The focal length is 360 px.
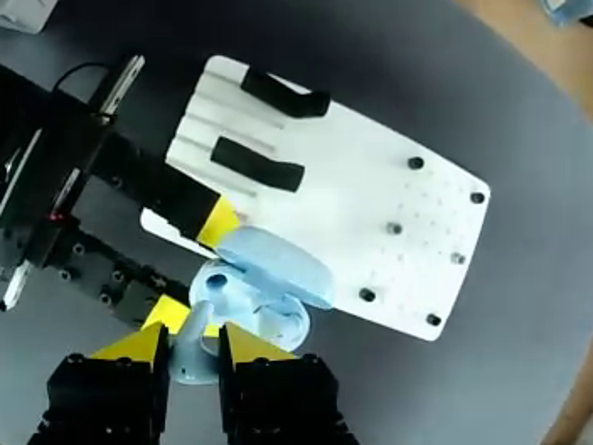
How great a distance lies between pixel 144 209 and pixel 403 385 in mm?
299

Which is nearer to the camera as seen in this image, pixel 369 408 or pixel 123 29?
pixel 123 29

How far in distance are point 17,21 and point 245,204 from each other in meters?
0.267

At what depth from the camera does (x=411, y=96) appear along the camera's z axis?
1.029 feet

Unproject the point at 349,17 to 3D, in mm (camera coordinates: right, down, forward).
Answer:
(61, -192, 301)

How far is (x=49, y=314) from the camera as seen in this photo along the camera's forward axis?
25.9 centimetres

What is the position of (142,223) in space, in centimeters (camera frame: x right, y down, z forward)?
(-12.3, 0.2, 26.7)

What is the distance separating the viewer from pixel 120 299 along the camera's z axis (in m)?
0.129

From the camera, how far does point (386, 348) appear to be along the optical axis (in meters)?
0.318

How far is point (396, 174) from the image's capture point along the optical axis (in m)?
0.306

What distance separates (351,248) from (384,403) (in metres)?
0.169

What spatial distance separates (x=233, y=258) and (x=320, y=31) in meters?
0.255

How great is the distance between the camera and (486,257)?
33.6cm

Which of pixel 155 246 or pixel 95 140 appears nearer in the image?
pixel 95 140

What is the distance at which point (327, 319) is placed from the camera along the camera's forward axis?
0.305 m

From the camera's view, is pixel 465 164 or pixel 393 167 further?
pixel 465 164

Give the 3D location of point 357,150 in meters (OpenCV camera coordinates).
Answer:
(0.054, -0.059, 0.298)

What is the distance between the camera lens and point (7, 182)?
107 millimetres

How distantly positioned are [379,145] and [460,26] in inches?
7.52

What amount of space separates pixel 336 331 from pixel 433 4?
349 mm

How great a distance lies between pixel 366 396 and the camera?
0.318 meters
